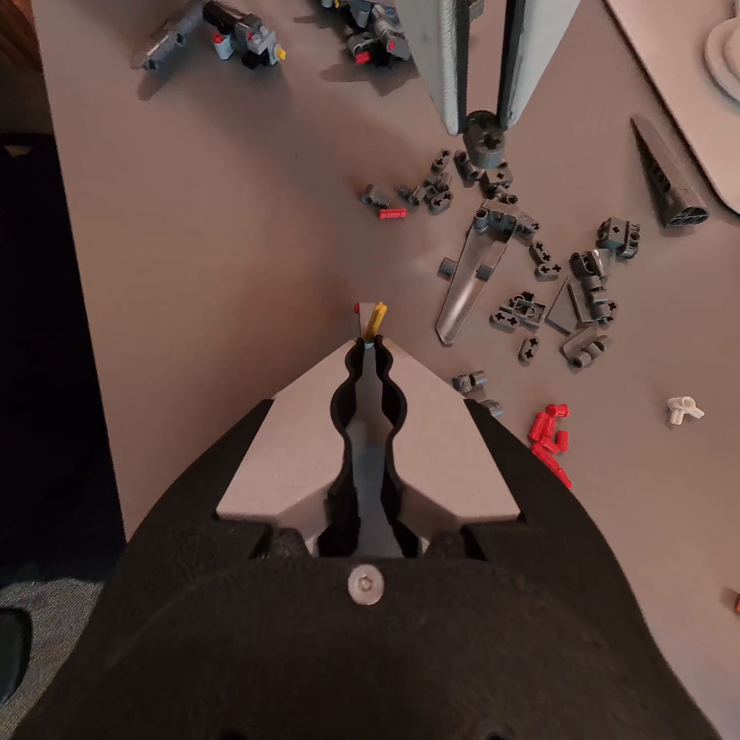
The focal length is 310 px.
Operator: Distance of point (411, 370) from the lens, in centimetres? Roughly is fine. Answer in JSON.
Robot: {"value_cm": 11}
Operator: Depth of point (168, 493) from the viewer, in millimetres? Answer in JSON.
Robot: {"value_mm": 67}
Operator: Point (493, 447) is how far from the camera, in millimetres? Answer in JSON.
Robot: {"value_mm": 79}
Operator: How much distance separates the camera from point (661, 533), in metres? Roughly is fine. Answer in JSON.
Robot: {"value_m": 0.16}
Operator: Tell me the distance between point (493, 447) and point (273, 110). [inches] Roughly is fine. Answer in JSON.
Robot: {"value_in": 9}
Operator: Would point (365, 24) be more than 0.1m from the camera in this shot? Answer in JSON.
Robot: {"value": true}
